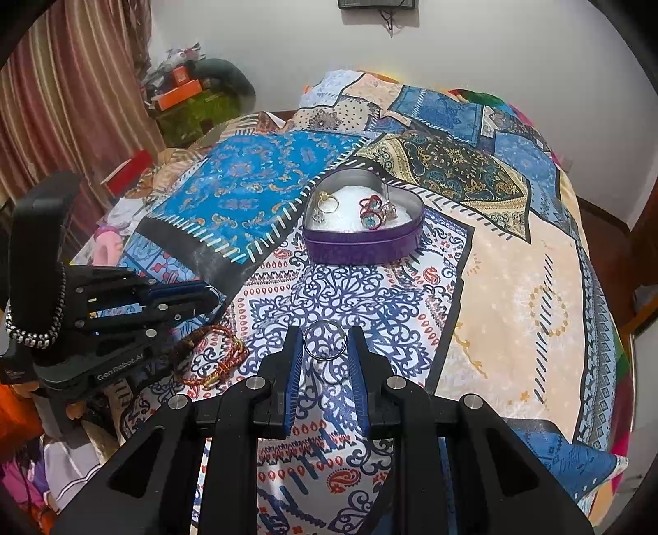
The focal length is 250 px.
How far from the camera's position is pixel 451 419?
6.2cm

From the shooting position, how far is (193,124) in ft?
4.01

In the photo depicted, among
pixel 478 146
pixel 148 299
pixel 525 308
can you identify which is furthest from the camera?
pixel 478 146

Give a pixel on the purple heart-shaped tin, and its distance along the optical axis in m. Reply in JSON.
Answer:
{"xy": [358, 247], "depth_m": 0.184}

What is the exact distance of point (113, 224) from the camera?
2.037ft

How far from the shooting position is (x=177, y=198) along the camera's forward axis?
0.942 ft

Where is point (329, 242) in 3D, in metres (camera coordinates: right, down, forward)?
(0.006, -0.022, 0.184)

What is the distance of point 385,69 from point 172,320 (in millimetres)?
1514

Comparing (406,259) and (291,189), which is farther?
(291,189)

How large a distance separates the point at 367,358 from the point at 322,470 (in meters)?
0.07

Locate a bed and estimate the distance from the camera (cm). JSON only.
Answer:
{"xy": [514, 264], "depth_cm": 19.5}

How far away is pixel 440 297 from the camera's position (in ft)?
0.52

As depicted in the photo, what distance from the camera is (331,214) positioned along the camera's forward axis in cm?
20.7

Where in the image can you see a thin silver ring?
(324,340)

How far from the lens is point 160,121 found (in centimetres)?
123.4

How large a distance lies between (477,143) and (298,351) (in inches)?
25.65

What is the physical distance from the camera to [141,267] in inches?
8.25

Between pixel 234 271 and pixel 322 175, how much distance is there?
14.0cm

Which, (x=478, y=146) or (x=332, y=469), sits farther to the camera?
(x=478, y=146)

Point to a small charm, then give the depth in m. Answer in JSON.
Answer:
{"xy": [327, 204], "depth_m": 0.216}

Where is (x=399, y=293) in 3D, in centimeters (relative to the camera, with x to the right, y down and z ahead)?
(5.5, 1.5, 17.2)
